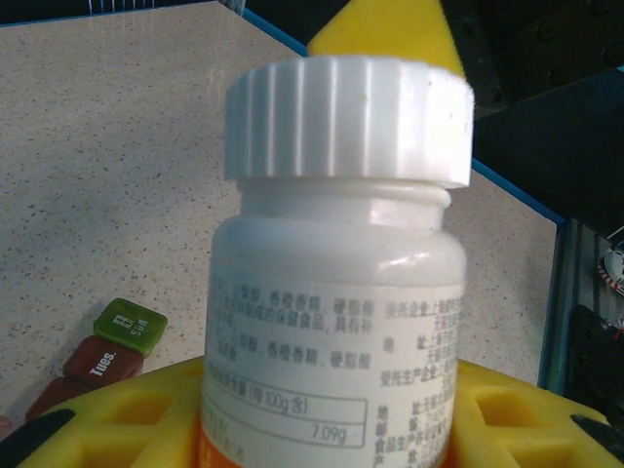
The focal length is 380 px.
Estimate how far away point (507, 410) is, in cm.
6.4
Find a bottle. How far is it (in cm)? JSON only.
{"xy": [338, 273], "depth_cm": 4.7}
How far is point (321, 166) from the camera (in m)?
0.048
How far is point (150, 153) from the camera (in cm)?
39.1
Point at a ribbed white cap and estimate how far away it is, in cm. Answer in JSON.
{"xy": [341, 116], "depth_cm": 4.7}
